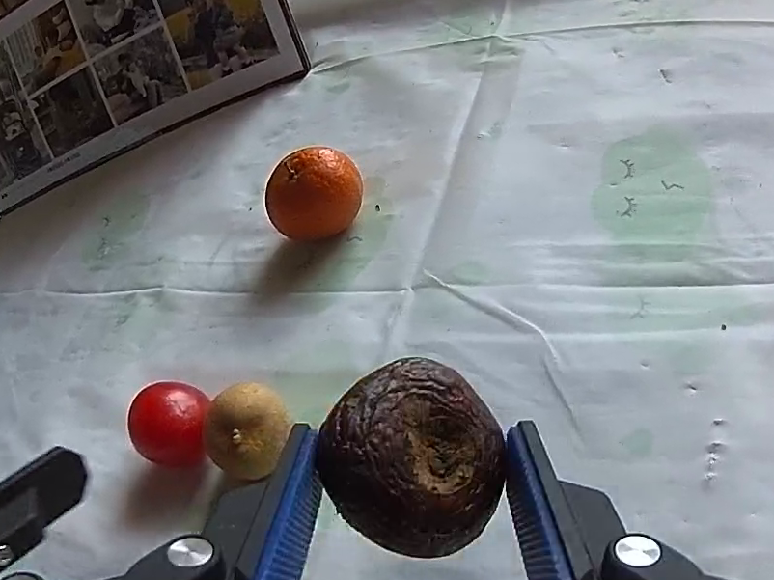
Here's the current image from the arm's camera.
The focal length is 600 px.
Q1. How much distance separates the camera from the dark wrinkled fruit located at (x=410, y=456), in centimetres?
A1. Its depth is about 10.7 centimetres.

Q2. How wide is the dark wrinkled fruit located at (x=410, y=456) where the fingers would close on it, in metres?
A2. The dark wrinkled fruit located at (x=410, y=456): about 0.037 metres.

